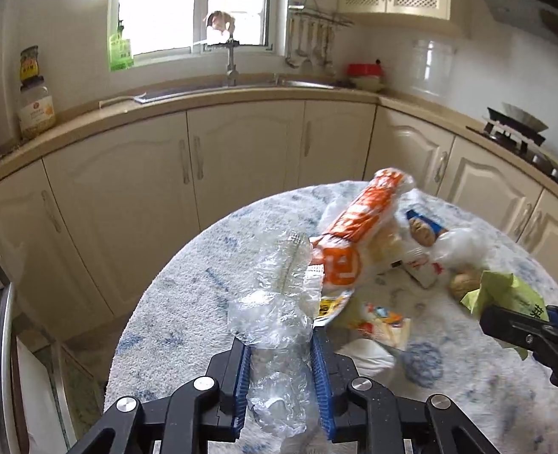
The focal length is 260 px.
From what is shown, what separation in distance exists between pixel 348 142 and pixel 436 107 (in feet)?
2.607

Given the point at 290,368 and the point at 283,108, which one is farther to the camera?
the point at 283,108

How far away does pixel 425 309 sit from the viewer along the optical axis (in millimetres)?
212

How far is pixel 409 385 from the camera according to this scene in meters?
0.152

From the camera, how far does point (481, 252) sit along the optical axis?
0.228 m

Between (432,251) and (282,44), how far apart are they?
4.966 feet

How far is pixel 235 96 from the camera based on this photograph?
29.61 inches

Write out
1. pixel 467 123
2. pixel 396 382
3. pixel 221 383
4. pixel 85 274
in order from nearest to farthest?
pixel 221 383, pixel 396 382, pixel 85 274, pixel 467 123

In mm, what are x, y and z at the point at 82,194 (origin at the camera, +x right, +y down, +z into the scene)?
(-552, -117, 616)

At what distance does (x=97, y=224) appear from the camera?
68.4 cm

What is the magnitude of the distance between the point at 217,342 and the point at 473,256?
0.848 ft

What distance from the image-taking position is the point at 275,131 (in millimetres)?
905

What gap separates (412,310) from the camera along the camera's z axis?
0.694 feet

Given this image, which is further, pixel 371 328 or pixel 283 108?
pixel 283 108

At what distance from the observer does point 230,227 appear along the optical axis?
301 mm

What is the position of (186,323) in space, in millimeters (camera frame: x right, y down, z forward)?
(-73, 73, 192)

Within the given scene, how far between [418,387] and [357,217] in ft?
0.498

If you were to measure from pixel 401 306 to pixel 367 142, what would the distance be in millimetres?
1141

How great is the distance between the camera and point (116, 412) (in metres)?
0.053

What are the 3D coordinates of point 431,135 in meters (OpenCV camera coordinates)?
(0.620, -0.403, 0.948)

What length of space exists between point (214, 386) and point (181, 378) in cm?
10.7

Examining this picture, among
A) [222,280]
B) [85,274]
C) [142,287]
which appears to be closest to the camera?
[222,280]

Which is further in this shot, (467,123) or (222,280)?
(467,123)
